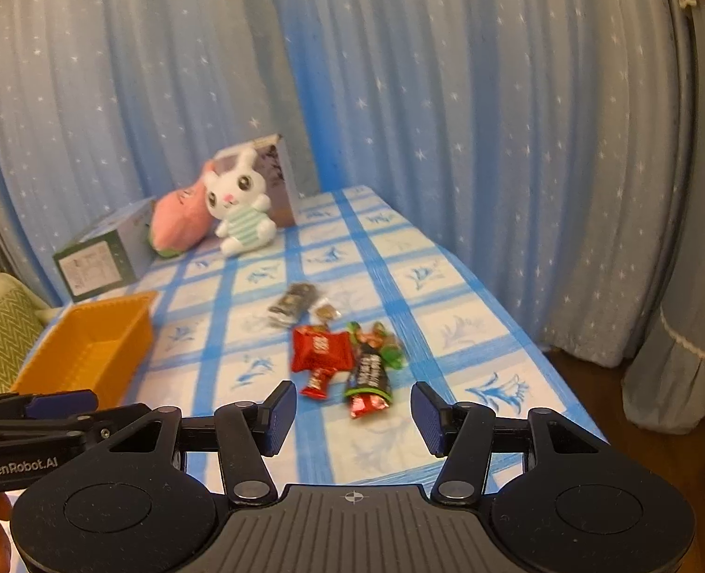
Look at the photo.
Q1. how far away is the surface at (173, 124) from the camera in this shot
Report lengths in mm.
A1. Around 805 mm.

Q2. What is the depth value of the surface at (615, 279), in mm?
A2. About 947 mm from the camera.

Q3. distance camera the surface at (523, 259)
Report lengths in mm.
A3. The depth is 979 mm.

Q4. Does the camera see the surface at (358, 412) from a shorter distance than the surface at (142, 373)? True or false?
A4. True.

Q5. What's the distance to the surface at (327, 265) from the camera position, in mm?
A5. I'd say 542 mm.

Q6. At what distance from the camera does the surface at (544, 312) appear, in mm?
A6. That's 1110 mm.

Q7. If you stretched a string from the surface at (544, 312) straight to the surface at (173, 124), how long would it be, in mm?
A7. Looks like 1332 mm.

